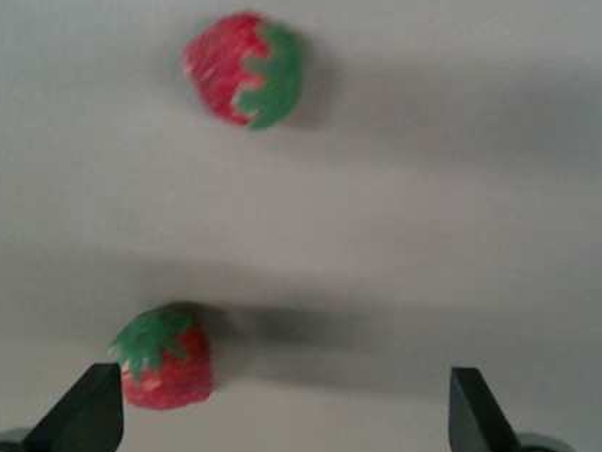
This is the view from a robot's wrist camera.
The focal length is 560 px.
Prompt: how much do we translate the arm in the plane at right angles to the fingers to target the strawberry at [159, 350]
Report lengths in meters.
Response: Left 0.042 m, up 0.004 m.

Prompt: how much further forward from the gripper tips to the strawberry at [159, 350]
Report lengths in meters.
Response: About 0.012 m.

